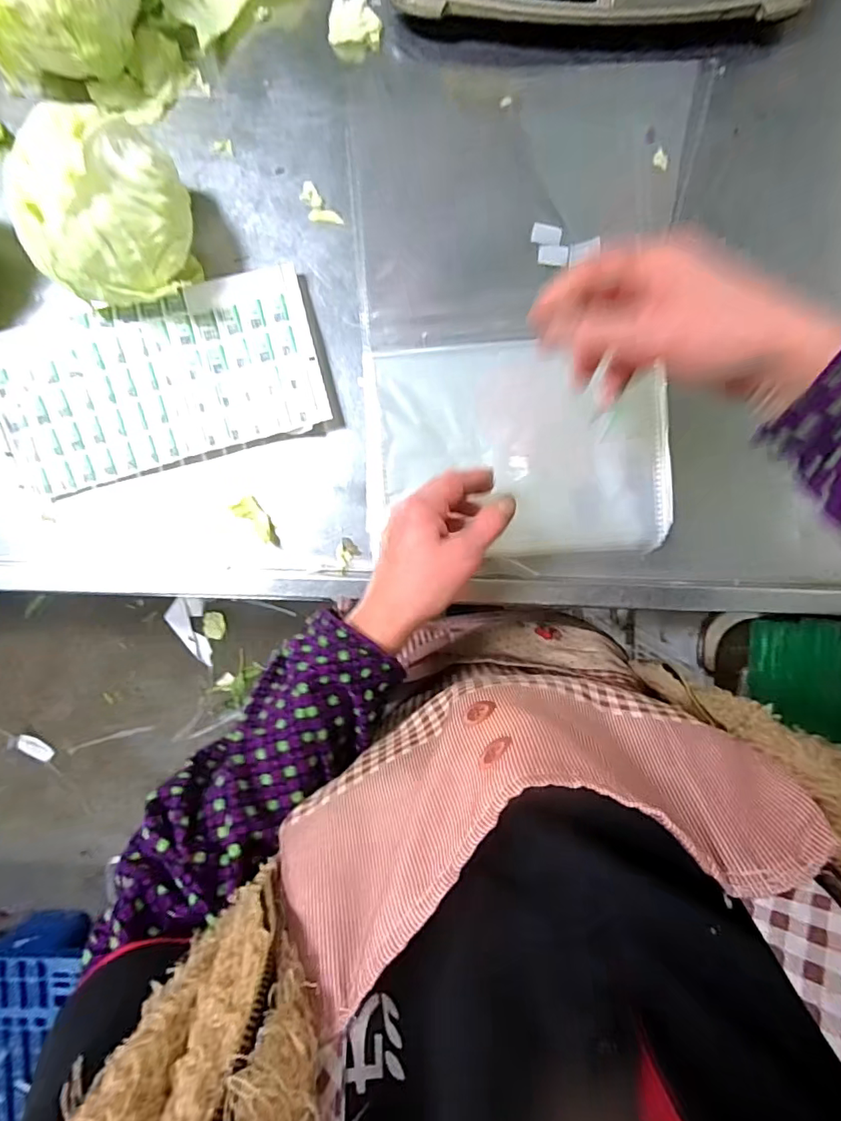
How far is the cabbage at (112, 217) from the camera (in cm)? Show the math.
Opposite edges: (92, 104), (92, 304)
True span: about 14.7 cm
Span in the image = 304 - 104 = 200 px
Focal length: about 520 px
Distance from the camera = focal length * true span / span in the image = 520 * 14.7 / 200 = 38.2 cm
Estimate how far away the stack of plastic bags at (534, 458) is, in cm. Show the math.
Opposite edges: (366, 450), (669, 450)
True span: about 26.3 cm
Span in the image = 669 - 366 = 303 px
Distance from the camera = focal length * true span / span in the image = 520 * 26.3 / 303 = 45.1 cm
